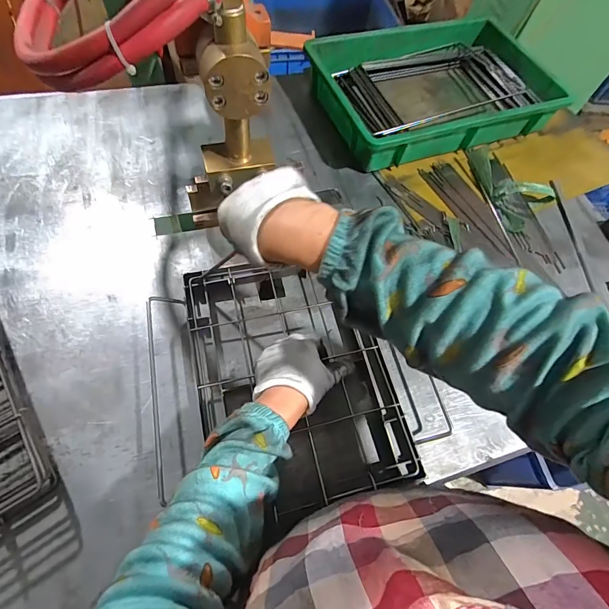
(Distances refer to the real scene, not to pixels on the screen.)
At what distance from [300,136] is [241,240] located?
0.457 m

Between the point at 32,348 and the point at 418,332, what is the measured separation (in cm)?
46.6

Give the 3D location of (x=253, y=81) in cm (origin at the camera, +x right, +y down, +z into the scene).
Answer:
(-5.1, -22.6, 37.2)

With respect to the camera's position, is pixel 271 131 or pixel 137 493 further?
pixel 271 131

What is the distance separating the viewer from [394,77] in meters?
0.767

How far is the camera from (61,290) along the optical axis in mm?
500

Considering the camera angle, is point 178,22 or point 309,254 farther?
point 178,22

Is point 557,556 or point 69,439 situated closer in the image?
point 557,556

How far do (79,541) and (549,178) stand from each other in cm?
90.7

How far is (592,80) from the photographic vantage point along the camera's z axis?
1.405 metres

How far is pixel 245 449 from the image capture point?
330 mm

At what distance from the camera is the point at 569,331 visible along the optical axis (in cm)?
21.9

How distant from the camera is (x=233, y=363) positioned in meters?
0.479

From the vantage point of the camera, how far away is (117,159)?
0.611 m

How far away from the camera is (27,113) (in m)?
0.632

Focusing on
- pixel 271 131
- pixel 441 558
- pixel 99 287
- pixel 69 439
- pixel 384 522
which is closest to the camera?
pixel 441 558

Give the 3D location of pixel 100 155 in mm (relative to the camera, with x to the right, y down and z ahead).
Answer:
(-338, -248, 611)

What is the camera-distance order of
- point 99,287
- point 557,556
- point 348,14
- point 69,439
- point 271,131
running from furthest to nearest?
1. point 348,14
2. point 271,131
3. point 99,287
4. point 69,439
5. point 557,556

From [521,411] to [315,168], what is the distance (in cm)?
51.7

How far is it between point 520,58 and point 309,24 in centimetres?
161.6

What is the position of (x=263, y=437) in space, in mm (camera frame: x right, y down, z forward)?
(-37, 121, 336)

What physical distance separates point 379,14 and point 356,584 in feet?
8.048

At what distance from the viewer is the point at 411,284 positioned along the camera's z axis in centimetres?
25.0
